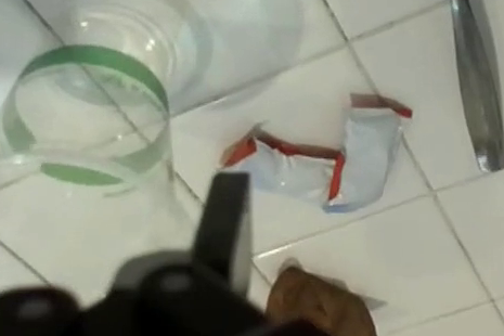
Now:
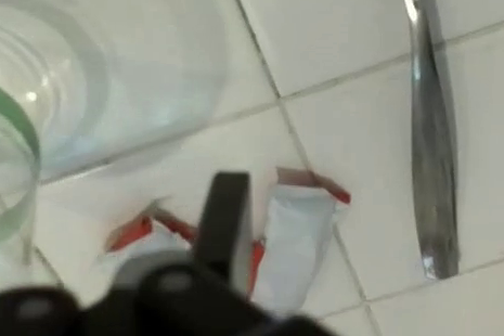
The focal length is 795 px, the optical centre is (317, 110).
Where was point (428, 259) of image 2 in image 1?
[482, 158]
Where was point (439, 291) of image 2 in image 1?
[494, 180]
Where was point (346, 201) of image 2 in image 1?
[408, 115]
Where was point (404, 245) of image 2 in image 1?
[461, 146]
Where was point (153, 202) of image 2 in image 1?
[255, 126]
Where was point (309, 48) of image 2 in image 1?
[367, 0]
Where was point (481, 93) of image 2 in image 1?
out of view
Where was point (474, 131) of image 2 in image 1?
out of view
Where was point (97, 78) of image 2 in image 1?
[202, 37]
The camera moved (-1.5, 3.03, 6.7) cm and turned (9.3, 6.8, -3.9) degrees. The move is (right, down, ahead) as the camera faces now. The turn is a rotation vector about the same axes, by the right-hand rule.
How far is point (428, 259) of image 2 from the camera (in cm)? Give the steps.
In image 1: (482, 158)
Lens distortion: small
Corrected for the turn = (482, 158) rotated by (-9.3, -6.8, 3.9) degrees = (380, 296)
Shift in x = 380 − 428 = -48 px
Pixels from centre = 380 − 317 = 63 px
Depth = (focal length × move right − pixels from centre × move ahead) ÷ shift = (795 × (-1.5) − 63 × 6.7) ÷ (-48) = (-1192.5 − 422.1) ÷ (-48) = -1614.6 ÷ (-48) = 33.6 cm
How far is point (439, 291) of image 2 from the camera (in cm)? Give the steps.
In image 1: (494, 180)
Lens distortion: small
Corrected for the turn = (494, 180) rotated by (-9.3, -6.8, 3.9) degrees = (391, 319)
Shift in x = 391 − 439 = -48 px
Pixels from centre = 391 − 317 = 74 px
Depth = (focal length × move right − pixels from centre × move ahead) ÷ shift = (795 × (-1.5) − 74 × 6.7) ÷ (-48) = (-1192.5 − 495.8) ÷ (-48) = -1688.3 ÷ (-48) = 35.2 cm
